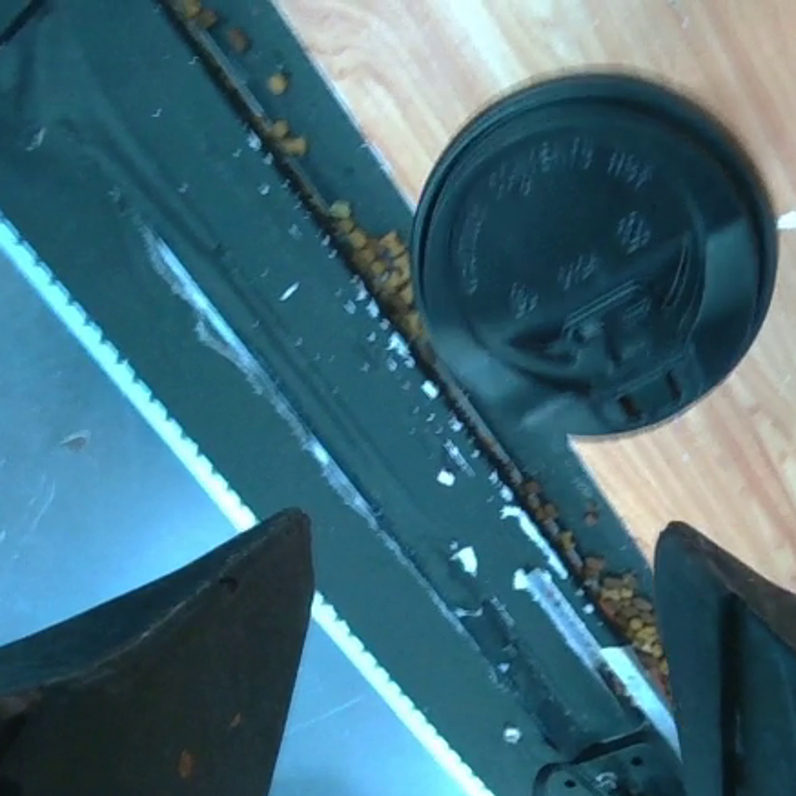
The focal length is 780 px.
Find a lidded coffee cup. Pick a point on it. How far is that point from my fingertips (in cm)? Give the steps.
Where the fingertips would meet: at (481, 527), depth ~ 14.9 cm
Lidded coffee cup: at (591, 255), depth ~ 18.2 cm
Forward = object depth - fingertip depth = 18.2 - 14.9 = 3.3 cm
Right of the fingertips ~ 2.4 cm
Down from the fingertips ~ -5.9 cm
Distance = sqrt(forward**2 + right**2 + down**2) = sqrt(3.3**2 + 2.4**2 + (-5.9)**2) = 7.2 cm
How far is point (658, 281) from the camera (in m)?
0.182
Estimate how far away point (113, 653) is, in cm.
8.1
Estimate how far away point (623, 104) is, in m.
0.170
